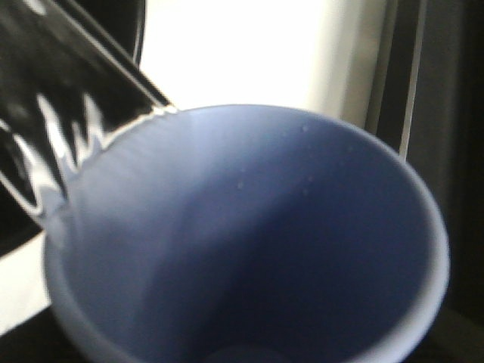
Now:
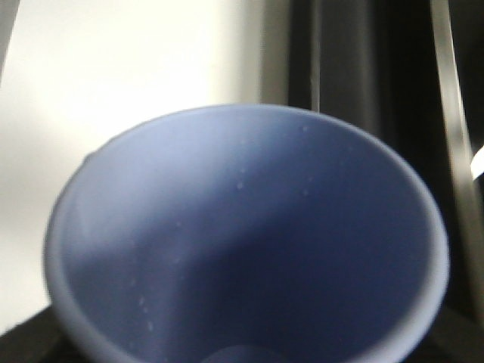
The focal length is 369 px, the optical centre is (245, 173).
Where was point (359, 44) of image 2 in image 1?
[442, 143]
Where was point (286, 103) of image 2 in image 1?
hidden
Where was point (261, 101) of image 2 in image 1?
hidden
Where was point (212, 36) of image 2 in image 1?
[302, 88]
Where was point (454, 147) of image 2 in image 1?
out of view
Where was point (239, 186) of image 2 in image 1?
moved
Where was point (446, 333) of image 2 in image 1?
on the gripper
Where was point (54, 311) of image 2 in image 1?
on the gripper
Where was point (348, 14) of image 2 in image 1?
[438, 112]
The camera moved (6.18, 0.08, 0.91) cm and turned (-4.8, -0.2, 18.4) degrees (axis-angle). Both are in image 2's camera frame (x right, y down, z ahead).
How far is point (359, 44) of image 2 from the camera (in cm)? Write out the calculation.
In image 1: (442, 143)
Lens distortion: small
With the camera's turn undone = (442, 143) rotated by (4.8, 0.2, -18.4) degrees = (422, 50)
Parallax in x = 422 − 359 = 63 px
Pixels from centre = 422 − 245 = 177 px
Depth = (focal length × move right − pixels from centre × move ahead) / parallax = (369 × 6.18 − 177 × 0.91) / 63 = (2280.42 − 161.07) / 63 = 2119.35 / 63 = 33.6 cm
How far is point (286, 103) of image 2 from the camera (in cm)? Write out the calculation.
In image 1: hidden, so can't triangulate
Depth by eye ≈ 31.1 cm
